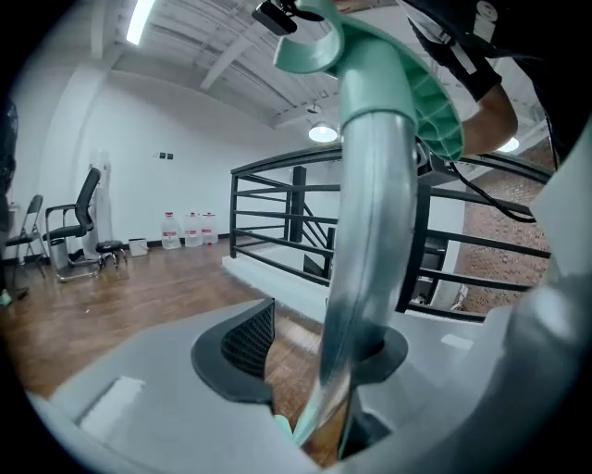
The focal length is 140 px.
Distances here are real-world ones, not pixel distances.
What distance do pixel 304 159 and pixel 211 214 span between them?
1.993 meters

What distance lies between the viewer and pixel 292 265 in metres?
2.135

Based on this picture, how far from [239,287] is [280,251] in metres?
0.883

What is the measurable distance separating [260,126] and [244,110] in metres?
0.484

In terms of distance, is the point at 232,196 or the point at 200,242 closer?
the point at 232,196

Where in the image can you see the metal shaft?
(371, 230)

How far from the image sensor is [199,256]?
1474mm

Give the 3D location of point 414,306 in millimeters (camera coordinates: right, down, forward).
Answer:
(613, 382, 564)

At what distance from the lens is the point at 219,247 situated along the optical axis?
1.937 m

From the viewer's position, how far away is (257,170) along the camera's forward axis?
1012 millimetres

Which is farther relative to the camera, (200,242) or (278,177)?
(278,177)

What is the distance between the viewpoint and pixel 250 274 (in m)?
1.076

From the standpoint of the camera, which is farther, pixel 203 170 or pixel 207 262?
pixel 203 170

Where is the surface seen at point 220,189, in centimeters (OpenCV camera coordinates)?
(-141.7, -82.6, 226.0)

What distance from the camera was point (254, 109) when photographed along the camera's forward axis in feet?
7.553

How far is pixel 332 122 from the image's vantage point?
2878mm

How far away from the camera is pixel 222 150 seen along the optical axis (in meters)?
2.095

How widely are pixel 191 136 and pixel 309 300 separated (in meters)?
2.763
